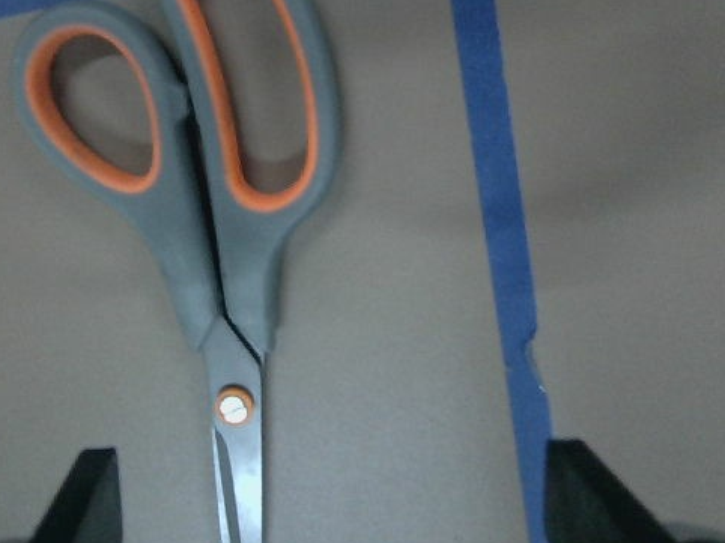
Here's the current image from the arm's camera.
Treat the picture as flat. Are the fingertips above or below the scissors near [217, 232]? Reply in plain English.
In the picture, the fingertips are below the scissors near [217, 232].

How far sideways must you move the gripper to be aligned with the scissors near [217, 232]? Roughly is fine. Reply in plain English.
The side-to-side move that centers the gripper on the scissors near [217, 232] is 3 cm to the left.

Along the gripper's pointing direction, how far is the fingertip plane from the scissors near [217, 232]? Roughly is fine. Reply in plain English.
The gripper's remaining advance to be level with the scissors near [217, 232] is 2 cm.

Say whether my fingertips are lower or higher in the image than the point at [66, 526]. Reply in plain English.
In the image, the fingertips appear higher than the point at [66, 526].

